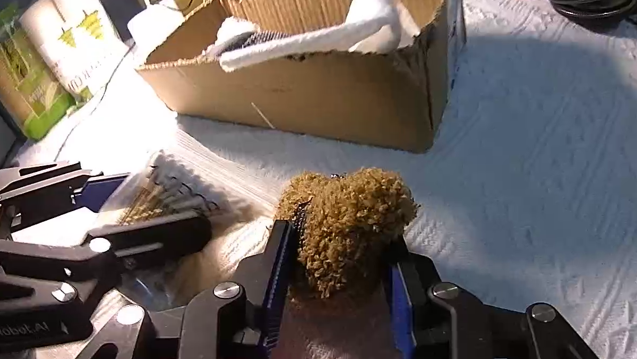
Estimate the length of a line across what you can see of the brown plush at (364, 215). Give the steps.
Actual size ≈ 4.0 cm
Edges: (299, 245), (411, 194)
Size in the image = √((411 - 299)² + (245 - 194)²) = 123 px
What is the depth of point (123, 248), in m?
0.10
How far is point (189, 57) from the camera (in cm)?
30.9
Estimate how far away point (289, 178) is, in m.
0.19
